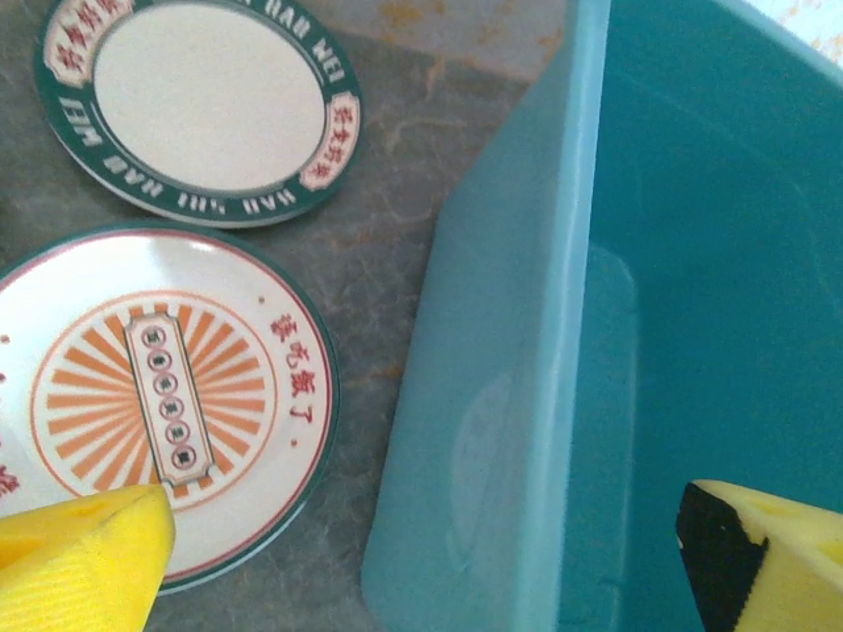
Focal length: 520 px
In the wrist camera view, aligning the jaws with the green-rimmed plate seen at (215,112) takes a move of 0.127 metres to the left and 0.048 metres up.
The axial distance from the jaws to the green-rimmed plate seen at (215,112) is 0.266 metres.
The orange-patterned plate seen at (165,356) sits 0.270 metres from the camera.
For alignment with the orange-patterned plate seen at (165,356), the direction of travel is left.
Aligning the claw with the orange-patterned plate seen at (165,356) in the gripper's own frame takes 0.134 metres to the left and 0.064 metres down.
